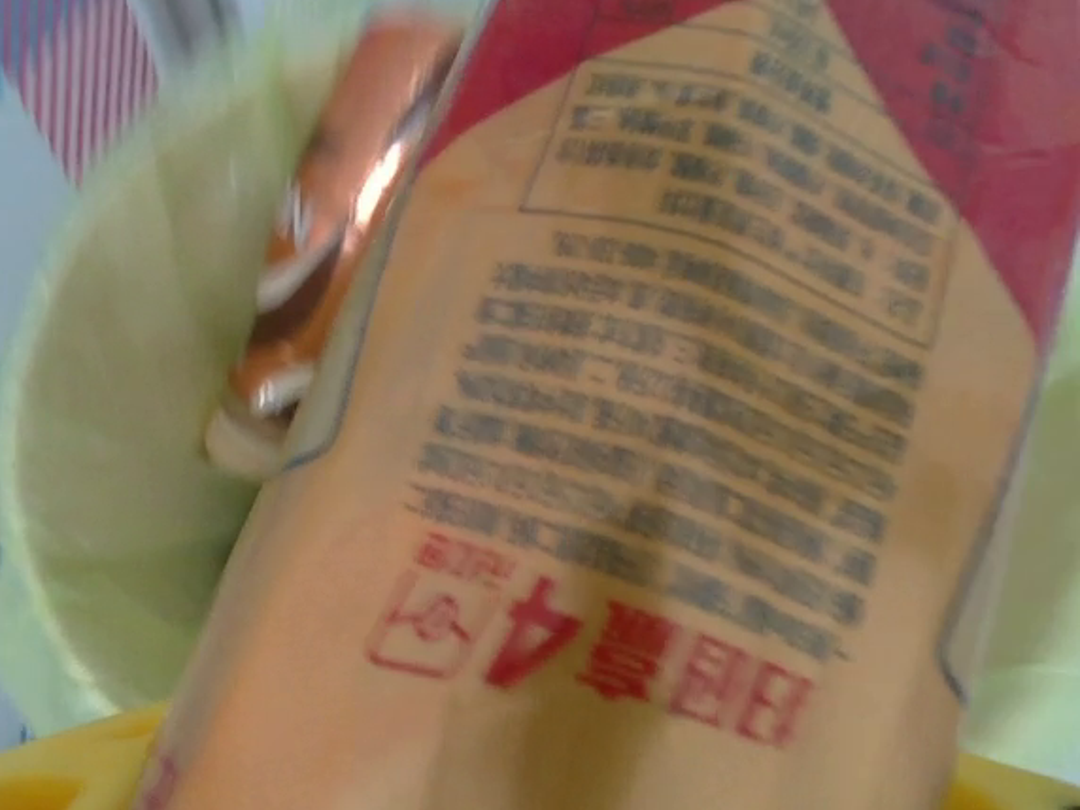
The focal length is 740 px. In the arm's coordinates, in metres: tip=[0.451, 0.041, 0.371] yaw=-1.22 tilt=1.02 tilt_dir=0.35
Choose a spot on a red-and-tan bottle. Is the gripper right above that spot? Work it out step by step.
Red-and-tan bottle: at (627, 472)
Going straight down, the gripper lands at: (471, 734)
Gap right in the image ≈ 0.011 m
Gap up in the image ≈ 0.007 m
Image right, in the arm's axes = (cos(yaw), sin(yaw)) = (cos(-1.22), sin(-1.22)) = (0.344, -0.939)
Image up, in the arm's axes = (-sin(yaw), cos(yaw)) = (0.939, 0.344)
Move = gap right × image right + gap up × image up = 0.011 × (0.344, -0.939) + 0.007 × (0.939, 0.344) = (0.010, -0.008) m
Goal = tip + move = (0.451, 0.041) + (0.010, -0.008) = (0.461, 0.033) m
Length of the move = √(0.010² + (-0.008)²) = 0.013 m
Lined up (within 0.02 m)? 0.013 < 0.02, so yes
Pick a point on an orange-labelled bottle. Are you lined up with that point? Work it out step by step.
Orange-labelled bottle: at (327, 246)
Going straight down, the gripper lands at: (471, 734)
Gap right in the image ≈ -0.041 m
Gap up in the image ≈ 0.155 m
Image right, in the arm's axes = (cos(yaw), sin(yaw)) = (cos(-1.22), sin(-1.22)) = (0.344, -0.939)
Image up, in the arm's axes = (-sin(yaw), cos(yaw)) = (0.939, 0.344)
Move = gap right × image right + gap up × image up = -0.041 × (0.344, -0.939) + 0.155 × (0.939, 0.344) = (0.131, 0.092) m
Goal = tip + move = (0.451, 0.041) + (0.131, 0.092) = (0.582, 0.133) m
Length of the move = √(0.131² + 0.092²) = 0.160 m
Lined up (within 0.02 m)? 0.160 ≥ 0.02, so no
